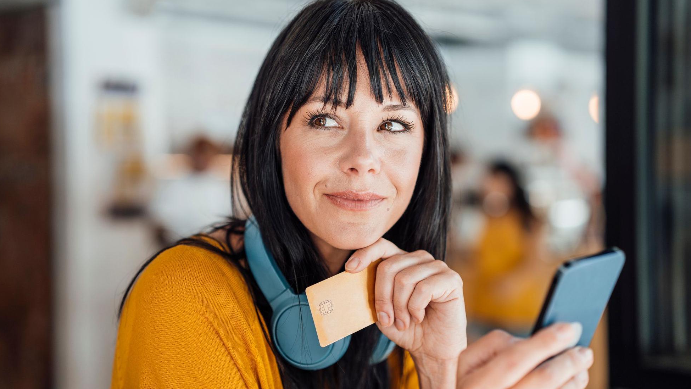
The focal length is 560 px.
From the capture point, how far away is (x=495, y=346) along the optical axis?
1057 mm

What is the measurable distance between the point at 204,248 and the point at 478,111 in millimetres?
7571

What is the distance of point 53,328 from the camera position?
3.41m

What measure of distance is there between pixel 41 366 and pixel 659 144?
3.56 m

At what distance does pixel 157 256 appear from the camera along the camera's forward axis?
1.02 meters

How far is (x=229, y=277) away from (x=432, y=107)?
19.3 inches

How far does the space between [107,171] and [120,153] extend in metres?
0.13

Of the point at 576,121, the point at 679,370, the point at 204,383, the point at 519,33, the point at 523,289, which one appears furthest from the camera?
the point at 576,121

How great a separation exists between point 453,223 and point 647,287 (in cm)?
46

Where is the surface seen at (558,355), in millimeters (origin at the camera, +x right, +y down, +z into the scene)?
(340, 257, 893)

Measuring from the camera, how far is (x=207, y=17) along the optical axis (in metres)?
6.07

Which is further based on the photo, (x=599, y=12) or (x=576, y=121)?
(x=576, y=121)

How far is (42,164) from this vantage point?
3.39 m

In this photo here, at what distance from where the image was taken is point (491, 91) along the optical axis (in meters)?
7.95

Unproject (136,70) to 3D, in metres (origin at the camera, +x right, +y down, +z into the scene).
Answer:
(-1.32, -0.78, 3.48)

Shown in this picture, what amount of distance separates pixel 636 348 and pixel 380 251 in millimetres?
721

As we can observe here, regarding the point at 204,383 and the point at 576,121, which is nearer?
the point at 204,383

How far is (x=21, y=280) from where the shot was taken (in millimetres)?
3505

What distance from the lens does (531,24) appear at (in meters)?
6.49

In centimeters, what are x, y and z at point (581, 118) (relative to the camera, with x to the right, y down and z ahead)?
(342, -110, 812)

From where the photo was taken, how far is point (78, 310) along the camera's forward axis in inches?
130

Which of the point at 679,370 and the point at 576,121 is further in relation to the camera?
the point at 576,121

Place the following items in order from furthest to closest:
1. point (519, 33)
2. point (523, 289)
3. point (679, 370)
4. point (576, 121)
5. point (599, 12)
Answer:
point (576, 121) > point (519, 33) > point (599, 12) > point (523, 289) > point (679, 370)
